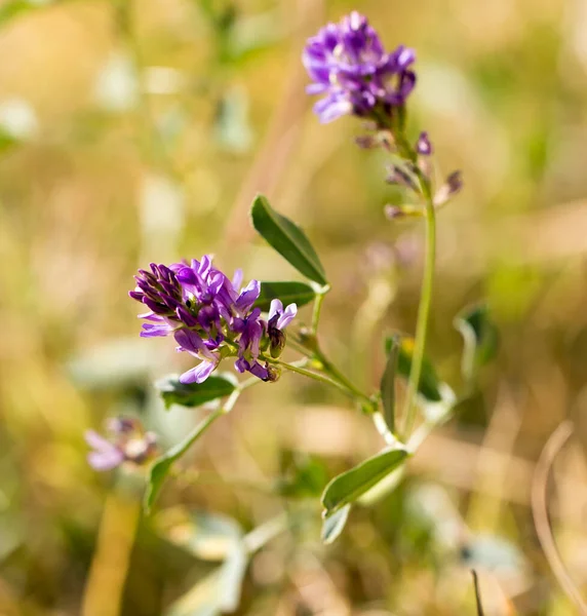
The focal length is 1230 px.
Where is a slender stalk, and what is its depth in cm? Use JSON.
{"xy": [422, 311], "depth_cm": 22.6}
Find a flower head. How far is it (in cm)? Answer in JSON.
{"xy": [209, 317], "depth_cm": 19.7}
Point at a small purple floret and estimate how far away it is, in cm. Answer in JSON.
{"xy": [120, 445], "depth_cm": 25.1}
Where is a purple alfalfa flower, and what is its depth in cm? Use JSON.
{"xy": [356, 71], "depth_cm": 22.0}
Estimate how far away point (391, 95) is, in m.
0.221
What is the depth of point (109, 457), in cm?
24.7
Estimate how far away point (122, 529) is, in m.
0.332
